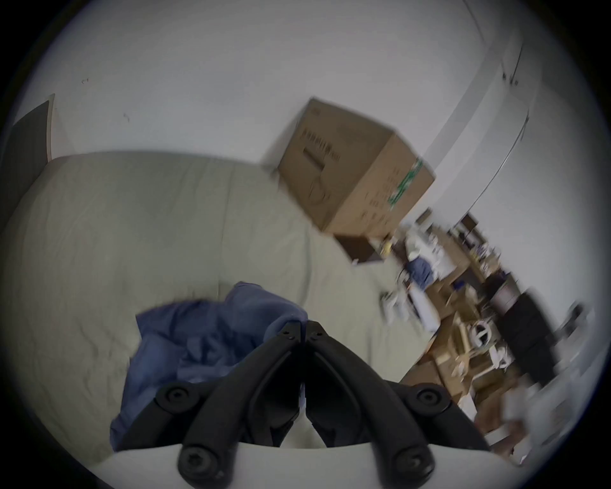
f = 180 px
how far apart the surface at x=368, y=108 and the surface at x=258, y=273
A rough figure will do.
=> Approximately 1240 mm
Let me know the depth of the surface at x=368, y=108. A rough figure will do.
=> Approximately 946 mm
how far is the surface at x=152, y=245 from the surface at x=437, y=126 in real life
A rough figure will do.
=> Approximately 2302 mm
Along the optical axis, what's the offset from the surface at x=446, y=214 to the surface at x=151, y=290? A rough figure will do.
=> Approximately -1895 mm
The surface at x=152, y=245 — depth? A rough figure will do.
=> Approximately 334 mm
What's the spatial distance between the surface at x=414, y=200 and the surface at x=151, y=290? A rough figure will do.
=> Approximately 1112 mm
